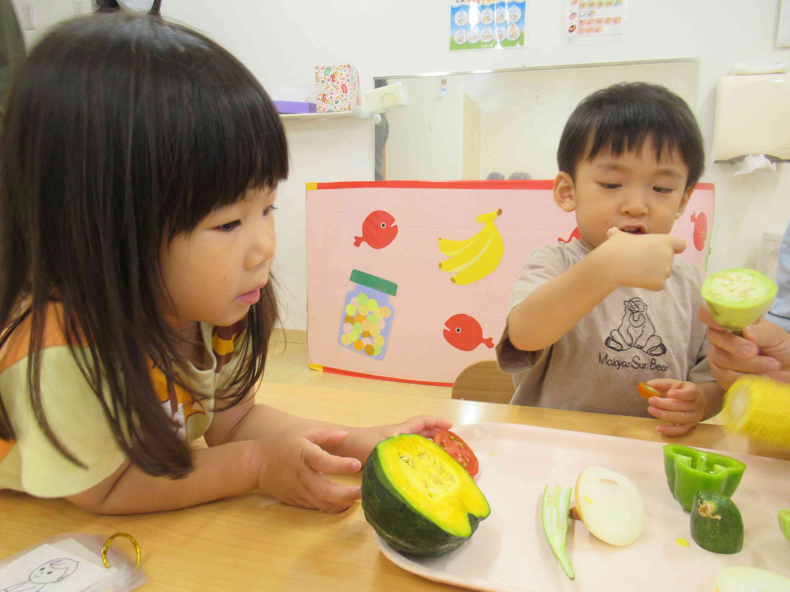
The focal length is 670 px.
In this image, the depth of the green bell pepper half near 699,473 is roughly 587 mm.
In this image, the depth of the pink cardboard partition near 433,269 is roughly 1684 mm.
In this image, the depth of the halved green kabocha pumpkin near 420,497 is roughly 534 mm.
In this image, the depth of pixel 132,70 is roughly 553 mm.
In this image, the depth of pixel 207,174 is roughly 568 mm.
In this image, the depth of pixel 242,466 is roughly 624 mm.
